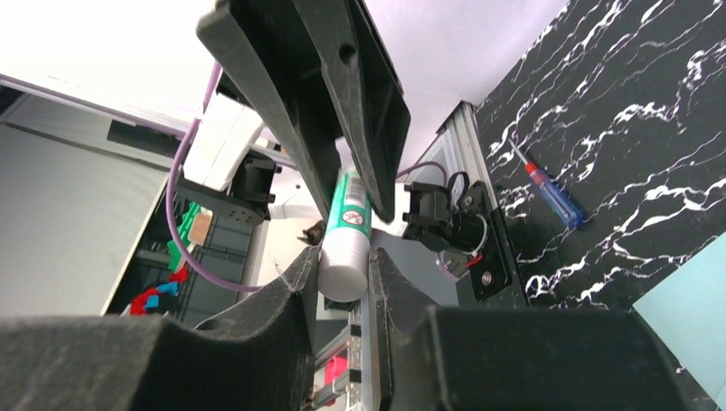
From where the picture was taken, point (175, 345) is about 0.032 m away.
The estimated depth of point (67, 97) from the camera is 0.667 m.
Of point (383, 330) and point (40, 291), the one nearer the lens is point (383, 330).
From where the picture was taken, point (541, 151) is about 0.523 m away.
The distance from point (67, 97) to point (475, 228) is 0.753 m.
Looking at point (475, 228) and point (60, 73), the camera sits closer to point (475, 228).
